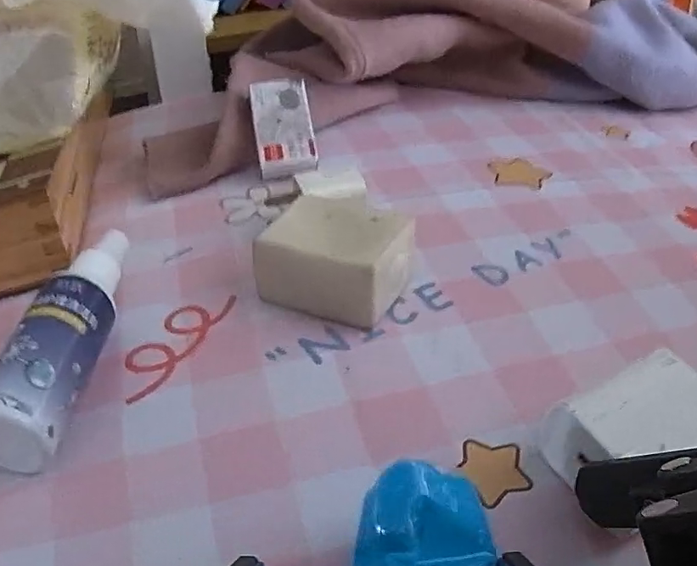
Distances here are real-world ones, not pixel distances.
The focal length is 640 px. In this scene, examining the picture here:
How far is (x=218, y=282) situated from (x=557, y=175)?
7.71 inches

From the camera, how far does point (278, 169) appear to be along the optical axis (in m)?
0.33

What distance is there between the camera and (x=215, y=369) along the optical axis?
0.23 metres

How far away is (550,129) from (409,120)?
91 mm

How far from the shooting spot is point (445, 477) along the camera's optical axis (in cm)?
14.0

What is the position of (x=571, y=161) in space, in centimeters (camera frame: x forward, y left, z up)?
(35.5, -12.9, 7.6)

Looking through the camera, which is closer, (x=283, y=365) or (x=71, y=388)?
(x=71, y=388)

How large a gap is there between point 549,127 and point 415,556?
1.094ft

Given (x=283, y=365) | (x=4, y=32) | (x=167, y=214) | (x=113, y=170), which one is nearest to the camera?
(x=283, y=365)

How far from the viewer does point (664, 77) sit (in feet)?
1.34

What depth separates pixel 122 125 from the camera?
42.2 centimetres

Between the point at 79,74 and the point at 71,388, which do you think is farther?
the point at 79,74

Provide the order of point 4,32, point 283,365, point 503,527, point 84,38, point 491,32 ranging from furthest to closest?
point 491,32 > point 84,38 > point 4,32 > point 283,365 > point 503,527

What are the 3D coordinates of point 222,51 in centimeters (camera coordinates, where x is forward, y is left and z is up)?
(46.7, 9.7, 18.4)

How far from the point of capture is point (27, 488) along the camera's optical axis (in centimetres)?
18.8

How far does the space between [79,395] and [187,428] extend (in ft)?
0.16

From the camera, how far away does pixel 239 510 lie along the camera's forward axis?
0.590ft

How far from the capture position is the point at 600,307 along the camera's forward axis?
0.820ft

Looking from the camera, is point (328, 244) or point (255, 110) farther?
point (255, 110)

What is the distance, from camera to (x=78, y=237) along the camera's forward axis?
11.63 inches

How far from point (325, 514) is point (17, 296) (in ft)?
0.62

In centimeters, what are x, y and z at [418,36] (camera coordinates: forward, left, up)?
(38.7, -4.2, 16.1)

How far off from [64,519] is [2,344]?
10.5 centimetres
